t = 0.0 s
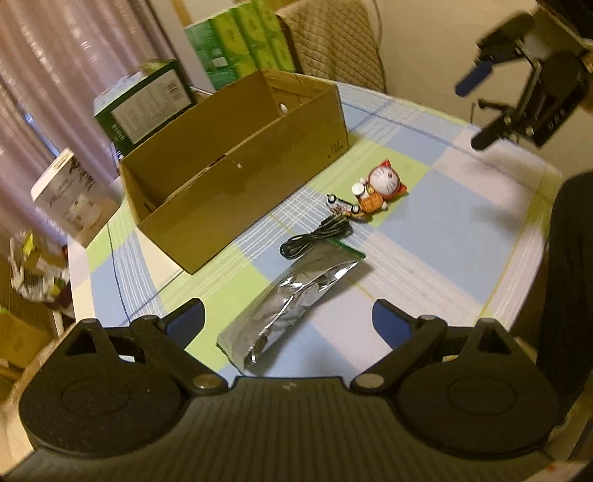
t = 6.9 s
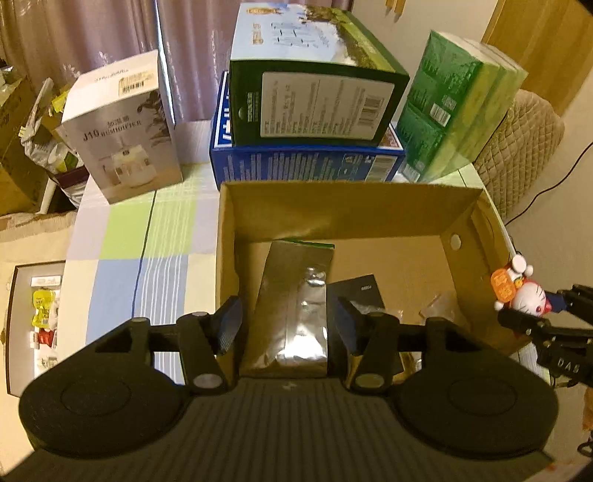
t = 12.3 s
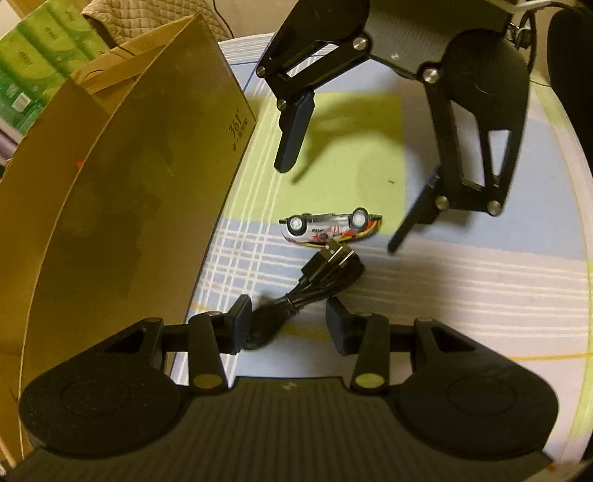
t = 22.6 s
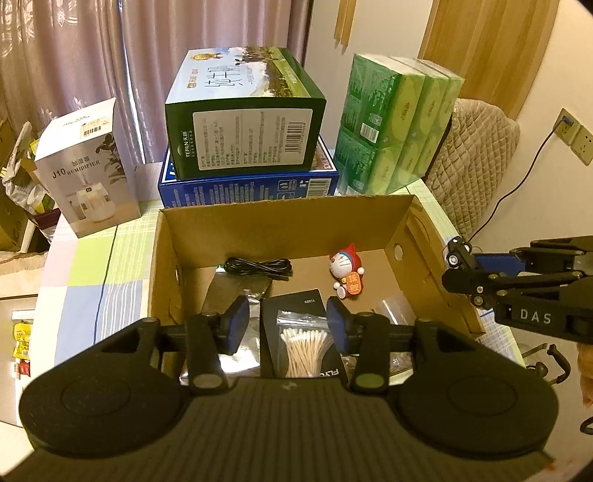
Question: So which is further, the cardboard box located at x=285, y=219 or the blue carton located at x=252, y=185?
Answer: The blue carton

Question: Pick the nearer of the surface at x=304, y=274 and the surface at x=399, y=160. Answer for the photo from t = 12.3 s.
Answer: The surface at x=304, y=274

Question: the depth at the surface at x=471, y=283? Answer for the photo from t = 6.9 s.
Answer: 32.7 cm

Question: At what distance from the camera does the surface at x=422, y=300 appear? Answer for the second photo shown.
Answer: 35.2 cm

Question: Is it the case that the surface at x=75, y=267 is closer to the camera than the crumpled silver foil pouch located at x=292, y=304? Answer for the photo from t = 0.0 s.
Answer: Nope

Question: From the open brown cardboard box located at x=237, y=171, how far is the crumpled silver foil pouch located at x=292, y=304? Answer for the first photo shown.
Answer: 17.6 cm

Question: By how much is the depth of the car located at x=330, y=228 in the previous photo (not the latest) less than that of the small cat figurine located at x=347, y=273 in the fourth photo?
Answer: 19.9 cm

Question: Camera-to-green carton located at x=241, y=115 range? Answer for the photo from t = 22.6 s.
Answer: 30.5 cm

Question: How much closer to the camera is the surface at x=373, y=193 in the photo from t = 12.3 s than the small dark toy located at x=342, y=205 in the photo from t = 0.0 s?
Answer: 15.6 cm

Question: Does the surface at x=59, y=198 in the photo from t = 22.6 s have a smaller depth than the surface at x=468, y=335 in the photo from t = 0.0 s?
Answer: Nope

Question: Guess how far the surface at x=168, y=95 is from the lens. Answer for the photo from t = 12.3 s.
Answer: 13.9 cm

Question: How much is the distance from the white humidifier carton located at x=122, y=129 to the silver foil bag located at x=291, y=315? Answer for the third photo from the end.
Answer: 30.2 cm

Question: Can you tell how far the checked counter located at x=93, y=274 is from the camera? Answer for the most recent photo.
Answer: 35.0 cm

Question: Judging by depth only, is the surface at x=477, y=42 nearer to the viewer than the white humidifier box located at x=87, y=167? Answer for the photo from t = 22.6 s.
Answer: Nope

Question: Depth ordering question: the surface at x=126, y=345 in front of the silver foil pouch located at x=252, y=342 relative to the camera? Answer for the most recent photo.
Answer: Yep

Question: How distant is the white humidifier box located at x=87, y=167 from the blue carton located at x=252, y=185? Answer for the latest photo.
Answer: 24.7 cm

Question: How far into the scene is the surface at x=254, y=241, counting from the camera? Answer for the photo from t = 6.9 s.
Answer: 35.8 cm

